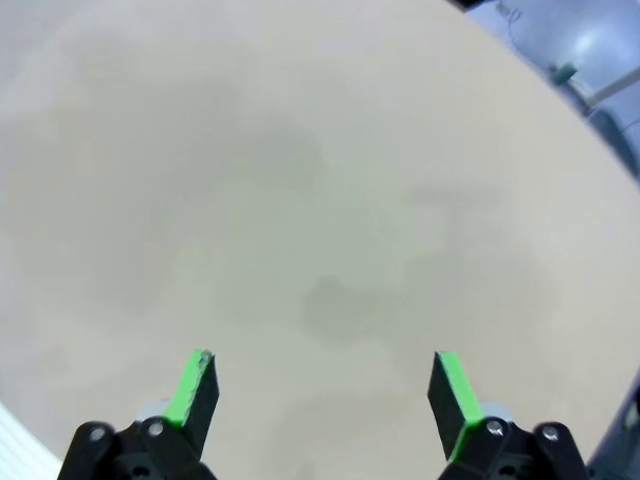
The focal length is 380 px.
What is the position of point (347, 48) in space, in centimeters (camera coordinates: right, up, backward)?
(2.5, 17.2, -31.3)

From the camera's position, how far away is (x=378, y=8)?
322 mm

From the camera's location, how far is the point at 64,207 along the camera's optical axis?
0.28 m

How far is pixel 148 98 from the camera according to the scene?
290 mm

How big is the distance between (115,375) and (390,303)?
23.3 centimetres

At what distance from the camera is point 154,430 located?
8.5 centimetres

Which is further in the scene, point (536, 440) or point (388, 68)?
point (388, 68)

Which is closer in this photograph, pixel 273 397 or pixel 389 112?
pixel 273 397

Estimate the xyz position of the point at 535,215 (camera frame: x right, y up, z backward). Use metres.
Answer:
(0.201, 0.024, -0.319)

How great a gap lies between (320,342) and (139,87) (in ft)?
0.87

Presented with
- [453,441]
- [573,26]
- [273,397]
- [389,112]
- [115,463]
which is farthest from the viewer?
[573,26]

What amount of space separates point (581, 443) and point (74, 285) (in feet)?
1.72

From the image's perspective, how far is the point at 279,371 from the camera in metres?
0.28

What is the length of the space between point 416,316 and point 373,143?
145mm

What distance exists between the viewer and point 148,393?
27.1cm

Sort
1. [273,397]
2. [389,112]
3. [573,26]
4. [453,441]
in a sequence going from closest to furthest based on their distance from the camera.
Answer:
[453,441] → [273,397] → [389,112] → [573,26]

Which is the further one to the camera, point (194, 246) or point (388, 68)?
point (388, 68)

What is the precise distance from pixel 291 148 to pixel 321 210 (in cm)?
5.6

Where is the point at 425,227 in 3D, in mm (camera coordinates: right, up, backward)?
(86, 10, -305)

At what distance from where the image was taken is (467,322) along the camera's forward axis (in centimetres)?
30.2

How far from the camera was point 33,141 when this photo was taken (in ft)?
0.90

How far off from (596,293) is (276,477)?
354 millimetres

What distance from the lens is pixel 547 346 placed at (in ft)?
1.01
